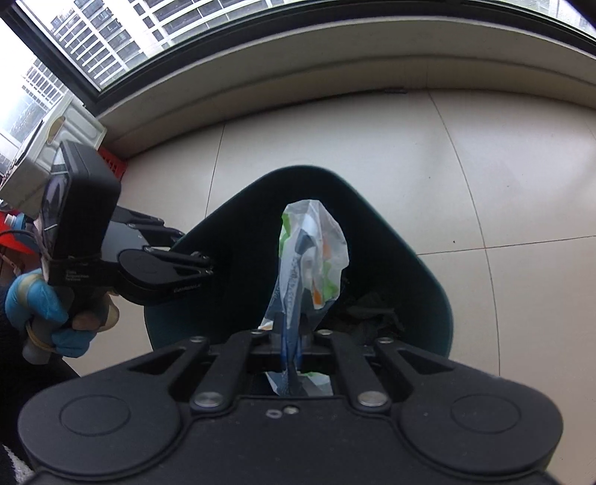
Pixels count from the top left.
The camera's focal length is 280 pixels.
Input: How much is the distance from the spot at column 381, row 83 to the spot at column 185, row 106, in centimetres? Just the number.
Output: 52.8
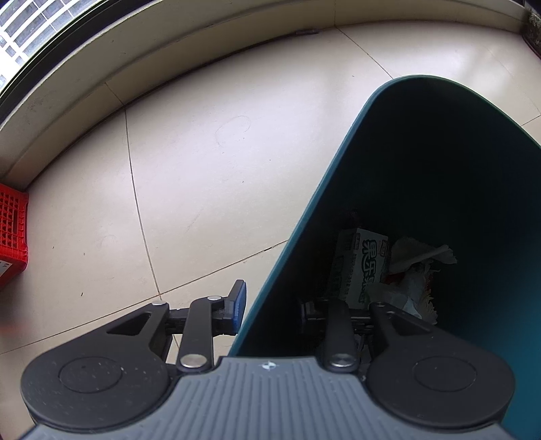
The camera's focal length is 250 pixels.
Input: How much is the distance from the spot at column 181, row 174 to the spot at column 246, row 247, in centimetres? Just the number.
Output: 17.8
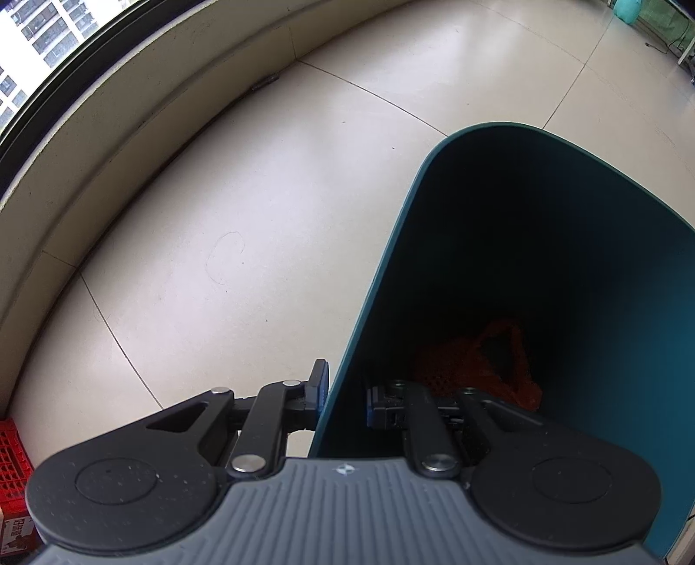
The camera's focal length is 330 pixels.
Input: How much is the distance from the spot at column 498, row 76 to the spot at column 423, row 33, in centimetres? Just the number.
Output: 19.8
